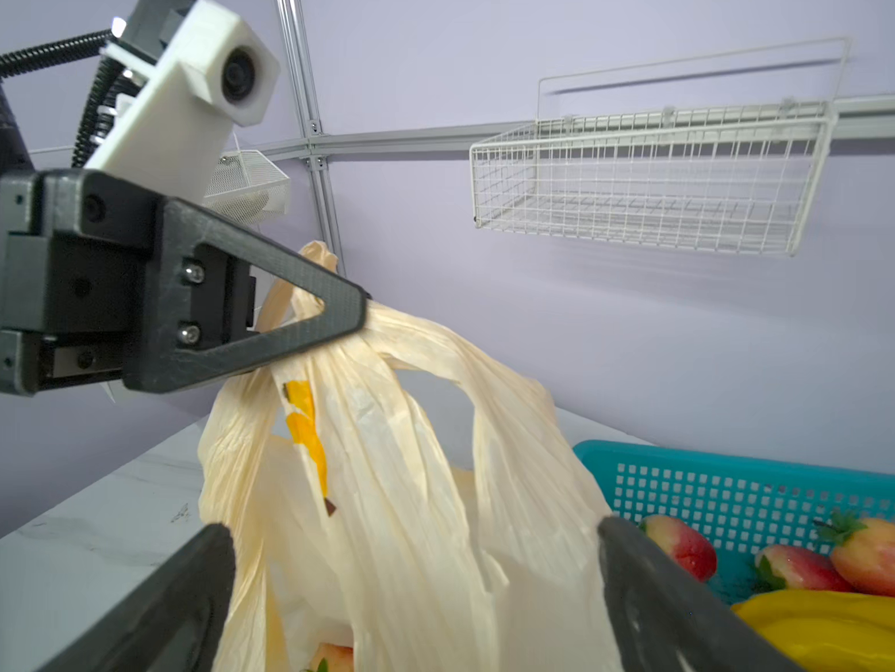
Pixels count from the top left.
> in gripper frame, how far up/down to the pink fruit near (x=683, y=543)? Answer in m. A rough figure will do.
0.26 meters down
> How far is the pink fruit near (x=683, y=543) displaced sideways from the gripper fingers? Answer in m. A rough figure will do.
0.26 meters to the right
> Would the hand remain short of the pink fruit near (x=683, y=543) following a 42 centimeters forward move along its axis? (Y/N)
N
